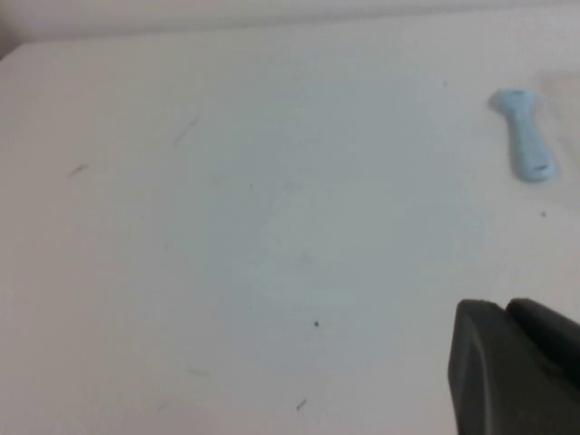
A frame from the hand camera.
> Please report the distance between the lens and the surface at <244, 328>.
Around 0.290 m
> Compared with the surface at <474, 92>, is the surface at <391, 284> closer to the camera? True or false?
True
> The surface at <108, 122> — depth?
Around 0.526 m
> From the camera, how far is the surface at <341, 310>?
Around 0.290 m
